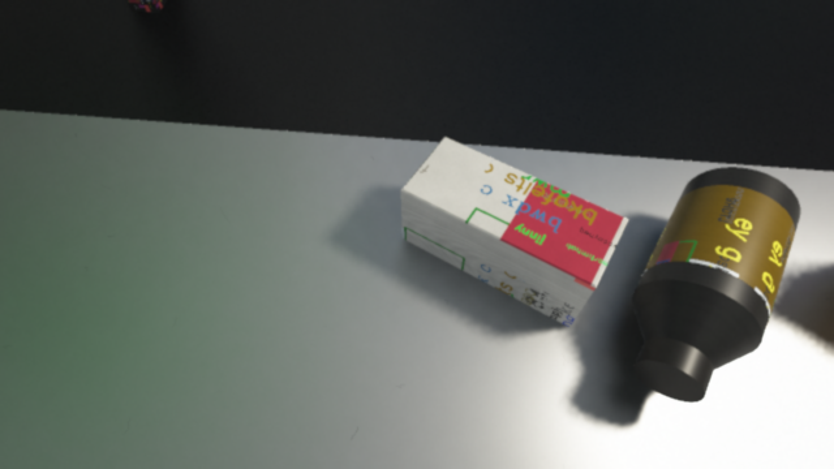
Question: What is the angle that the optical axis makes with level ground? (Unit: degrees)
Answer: About 57 degrees

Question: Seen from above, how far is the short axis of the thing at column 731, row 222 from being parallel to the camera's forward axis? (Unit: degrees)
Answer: About 56 degrees

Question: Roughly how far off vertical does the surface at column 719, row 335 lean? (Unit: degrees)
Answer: About 50 degrees

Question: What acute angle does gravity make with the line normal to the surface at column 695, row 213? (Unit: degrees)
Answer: About 49 degrees

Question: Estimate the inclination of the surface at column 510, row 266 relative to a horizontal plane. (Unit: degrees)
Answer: About 90 degrees

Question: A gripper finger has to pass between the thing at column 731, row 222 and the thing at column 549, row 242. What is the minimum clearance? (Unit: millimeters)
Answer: About 19 millimeters

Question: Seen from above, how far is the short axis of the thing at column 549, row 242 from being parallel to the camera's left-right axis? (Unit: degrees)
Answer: About 58 degrees

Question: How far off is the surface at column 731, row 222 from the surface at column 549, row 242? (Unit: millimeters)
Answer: About 87 millimeters

